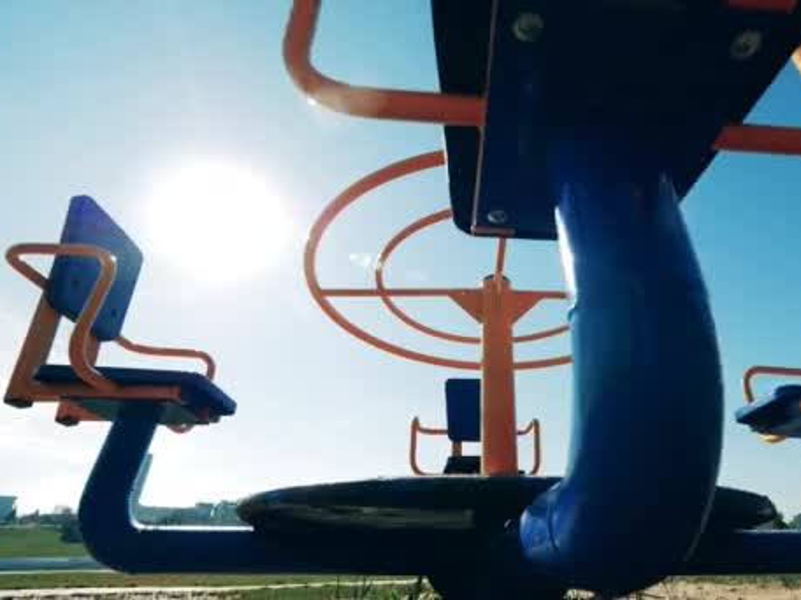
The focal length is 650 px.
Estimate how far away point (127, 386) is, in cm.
117.0
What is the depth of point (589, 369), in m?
0.72
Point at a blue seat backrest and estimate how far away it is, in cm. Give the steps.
Position in the image: (88, 267)
Edges: (88, 197), (101, 339)
Apparent span = √((101 - 88)² + (339 - 197)²) = 143 px
Physical span ≈ 28.0 cm
Depth = focal length · physical span / apparent span = 650 · 28.0 / 143 = 127.3 cm
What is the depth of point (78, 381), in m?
1.13
